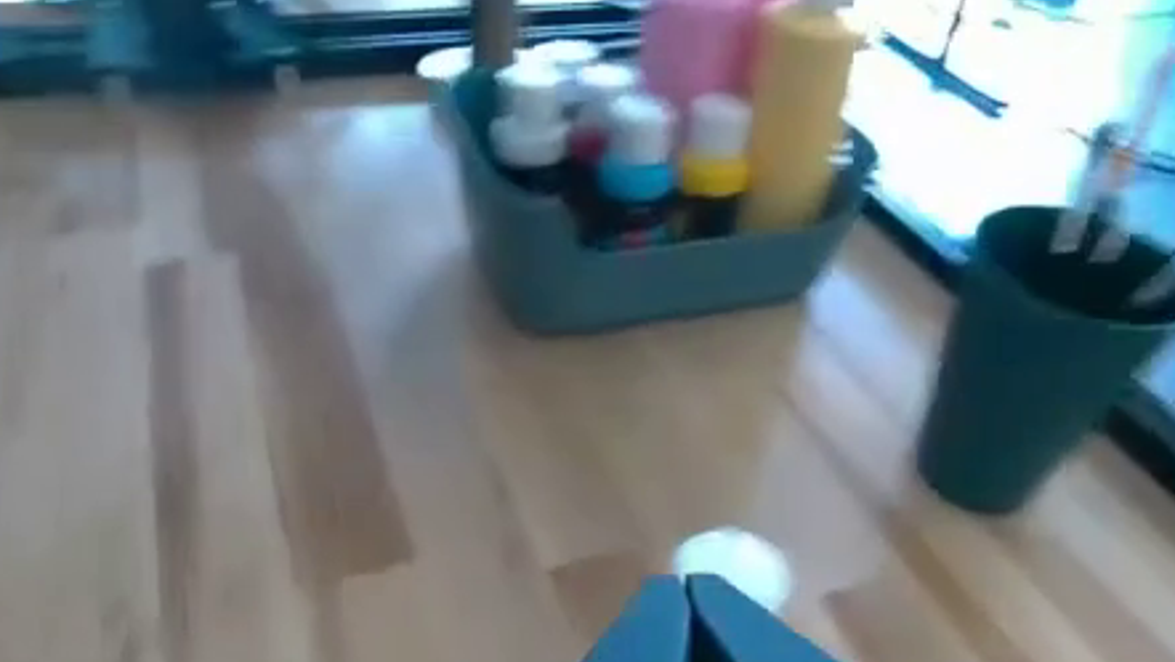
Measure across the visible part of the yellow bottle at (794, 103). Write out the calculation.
Real span: about 4.3 cm
Opposite edges: (751, 95), (842, 112)
Apparent span = sqrt((842 - 751)^2 + (112 - 95)^2) = 93 px
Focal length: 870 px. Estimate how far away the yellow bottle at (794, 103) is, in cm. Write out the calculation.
Distance from the camera = focal length * real span / apparent span = 870 * 4.3 / 93 = 40.2 cm
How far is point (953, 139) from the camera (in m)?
2.635
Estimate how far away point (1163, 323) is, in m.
0.300
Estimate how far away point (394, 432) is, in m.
0.368
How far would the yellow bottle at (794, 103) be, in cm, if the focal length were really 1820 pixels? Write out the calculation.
Distance from the camera = focal length * real span / apparent span = 1820 * 4.3 / 93 = 84.2 cm
